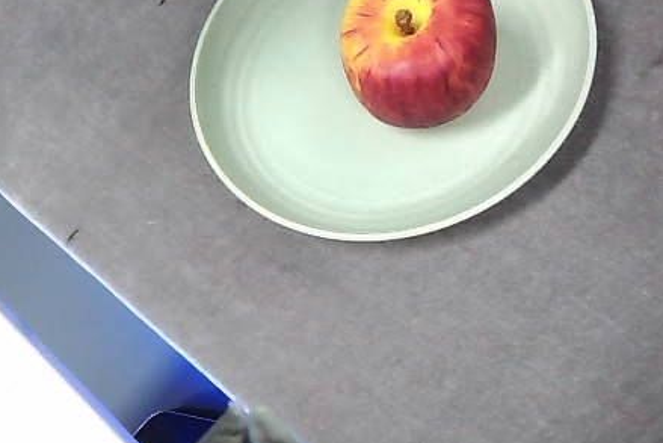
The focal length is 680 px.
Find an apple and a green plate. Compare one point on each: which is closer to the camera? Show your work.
Apple: at (417, 40), depth ≈ 28.9 cm
Green plate: at (281, 115), depth ≈ 37.1 cm
Compare the depths: 28.9 < 37.1
Answer: apple
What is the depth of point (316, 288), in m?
0.340
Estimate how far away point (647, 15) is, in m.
0.333
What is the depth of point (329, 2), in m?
0.386
